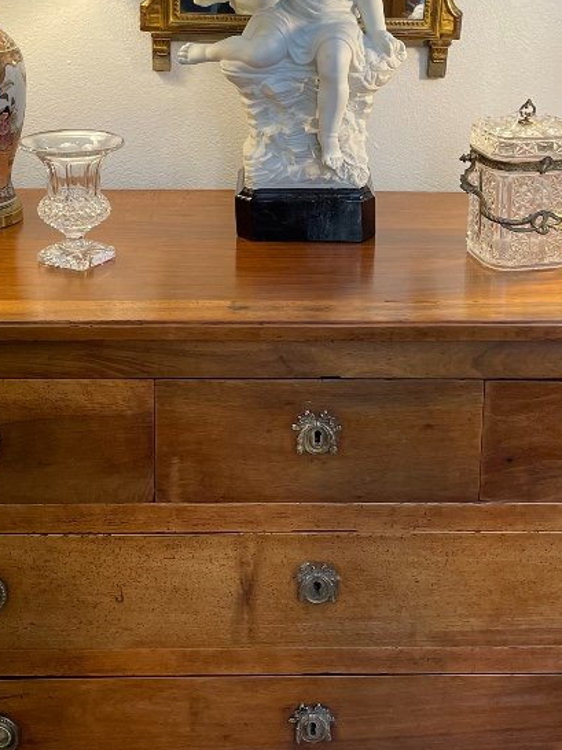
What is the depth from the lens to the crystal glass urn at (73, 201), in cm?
174.1
